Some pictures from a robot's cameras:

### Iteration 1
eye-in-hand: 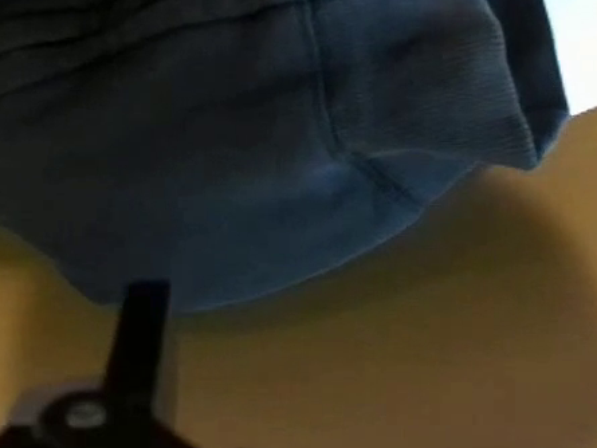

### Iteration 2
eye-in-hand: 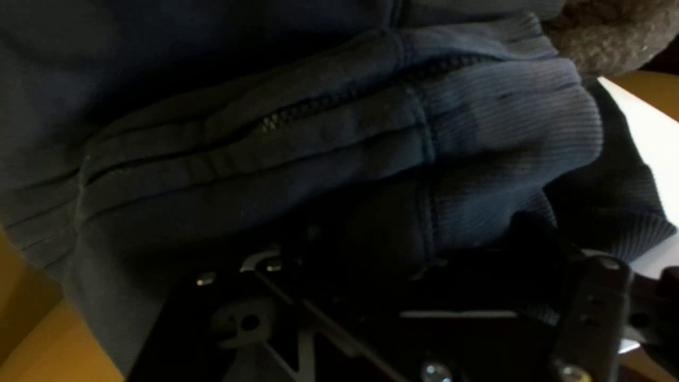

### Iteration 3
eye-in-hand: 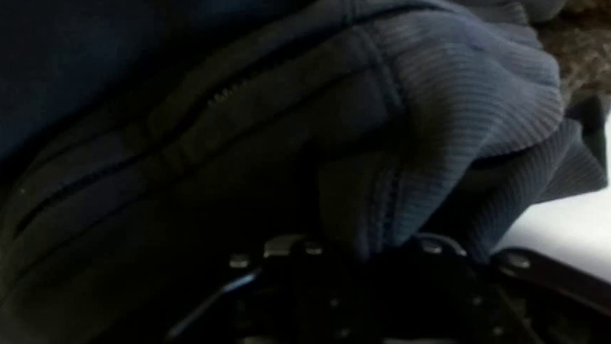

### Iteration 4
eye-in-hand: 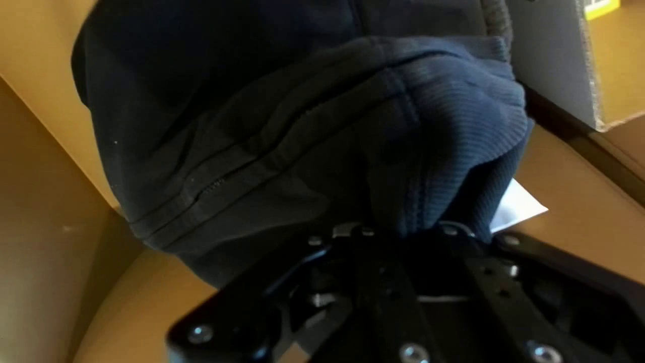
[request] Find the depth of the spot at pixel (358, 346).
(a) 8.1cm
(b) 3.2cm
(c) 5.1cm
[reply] (a) 8.1cm
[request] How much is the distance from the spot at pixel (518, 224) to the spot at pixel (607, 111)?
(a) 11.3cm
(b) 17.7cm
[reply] (a) 11.3cm
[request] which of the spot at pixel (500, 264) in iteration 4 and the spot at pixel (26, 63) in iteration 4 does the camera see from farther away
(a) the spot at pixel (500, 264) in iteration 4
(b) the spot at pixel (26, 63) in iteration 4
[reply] (b) the spot at pixel (26, 63) in iteration 4
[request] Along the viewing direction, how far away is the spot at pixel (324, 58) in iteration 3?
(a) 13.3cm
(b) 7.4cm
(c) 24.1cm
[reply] (a) 13.3cm
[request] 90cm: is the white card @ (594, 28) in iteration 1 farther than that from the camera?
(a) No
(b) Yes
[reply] (a) No
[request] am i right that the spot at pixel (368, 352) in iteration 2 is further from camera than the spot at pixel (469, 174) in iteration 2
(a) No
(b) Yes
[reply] (a) No
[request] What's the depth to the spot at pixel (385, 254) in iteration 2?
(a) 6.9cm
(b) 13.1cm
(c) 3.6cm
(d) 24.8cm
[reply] (b) 13.1cm
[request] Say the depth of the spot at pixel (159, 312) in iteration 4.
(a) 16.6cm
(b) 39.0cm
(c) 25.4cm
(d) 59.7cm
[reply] (b) 39.0cm
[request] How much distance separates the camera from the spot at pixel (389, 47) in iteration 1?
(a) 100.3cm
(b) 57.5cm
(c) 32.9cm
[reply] (c) 32.9cm
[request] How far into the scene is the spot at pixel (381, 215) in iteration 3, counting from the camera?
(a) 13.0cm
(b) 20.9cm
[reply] (a) 13.0cm
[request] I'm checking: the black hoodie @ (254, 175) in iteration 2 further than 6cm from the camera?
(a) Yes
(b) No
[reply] (a) Yes
